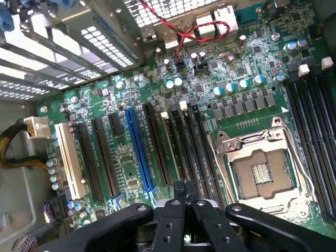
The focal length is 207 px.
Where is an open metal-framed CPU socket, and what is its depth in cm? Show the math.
Position in the image: (260, 170)
Edge pixels: (225, 183), (301, 164)
Size in pixels = sqrt((301 - 225)**2 + (183 - 164)**2) = 78 px
Actual size ~ 7.8 cm
Depth = focal length * actual size / size in pixels = 207 * 7.8 / 78 = 20.7 cm
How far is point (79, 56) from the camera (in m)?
0.17
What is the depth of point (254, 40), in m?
0.21
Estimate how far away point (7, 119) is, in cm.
21.8
